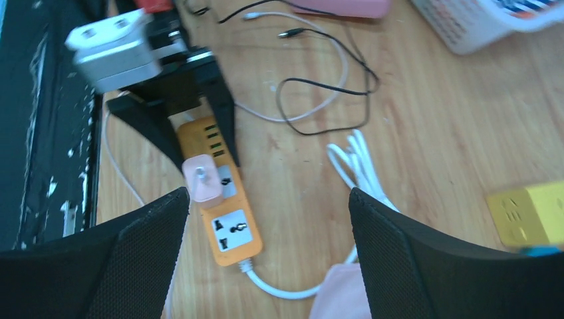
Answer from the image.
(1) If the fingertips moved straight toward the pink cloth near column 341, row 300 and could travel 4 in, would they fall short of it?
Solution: yes
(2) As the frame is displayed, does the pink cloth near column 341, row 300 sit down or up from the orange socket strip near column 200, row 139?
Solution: down
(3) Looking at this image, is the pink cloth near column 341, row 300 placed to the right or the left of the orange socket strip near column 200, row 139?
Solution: right
